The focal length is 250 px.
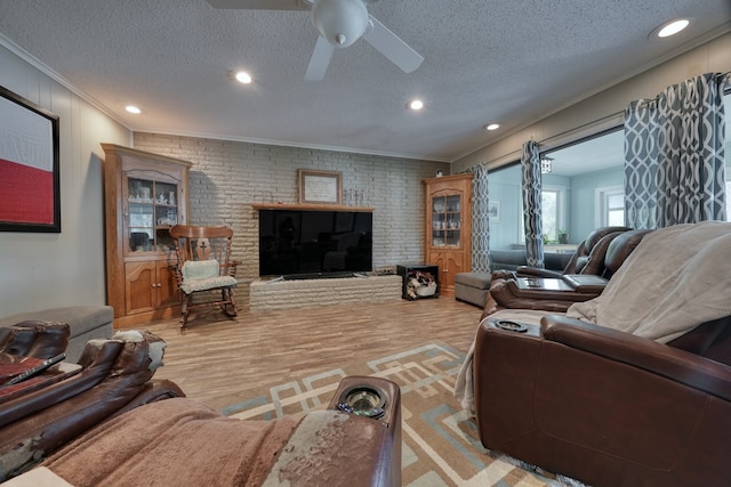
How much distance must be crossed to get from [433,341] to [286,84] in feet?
8.77

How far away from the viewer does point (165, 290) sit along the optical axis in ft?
9.69

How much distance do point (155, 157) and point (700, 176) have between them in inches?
190

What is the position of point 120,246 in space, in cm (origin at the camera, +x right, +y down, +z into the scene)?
(-258, 4, 264)

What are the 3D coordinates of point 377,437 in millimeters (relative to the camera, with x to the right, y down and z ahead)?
(19, 309, 400)

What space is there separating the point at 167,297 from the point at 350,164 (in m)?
3.05

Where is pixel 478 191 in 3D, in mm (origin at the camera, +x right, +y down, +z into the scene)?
(1728, -807, 3859)

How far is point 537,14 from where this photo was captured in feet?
5.09

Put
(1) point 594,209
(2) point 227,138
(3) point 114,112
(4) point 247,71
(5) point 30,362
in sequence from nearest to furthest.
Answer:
(5) point 30,362 → (4) point 247,71 → (3) point 114,112 → (2) point 227,138 → (1) point 594,209

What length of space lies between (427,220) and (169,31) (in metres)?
3.81

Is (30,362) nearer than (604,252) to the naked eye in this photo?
Yes

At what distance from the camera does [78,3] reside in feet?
4.84

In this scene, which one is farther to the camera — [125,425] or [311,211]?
[311,211]

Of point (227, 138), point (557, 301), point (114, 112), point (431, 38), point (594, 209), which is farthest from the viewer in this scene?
point (594, 209)

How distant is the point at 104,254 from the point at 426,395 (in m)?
3.40

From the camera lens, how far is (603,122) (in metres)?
2.34

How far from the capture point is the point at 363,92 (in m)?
2.43

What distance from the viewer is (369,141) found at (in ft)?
12.2

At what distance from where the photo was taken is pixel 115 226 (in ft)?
8.55

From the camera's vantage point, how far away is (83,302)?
7.81 ft

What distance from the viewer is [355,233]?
12.8ft

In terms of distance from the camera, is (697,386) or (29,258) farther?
(29,258)

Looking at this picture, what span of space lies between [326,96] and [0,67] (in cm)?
226
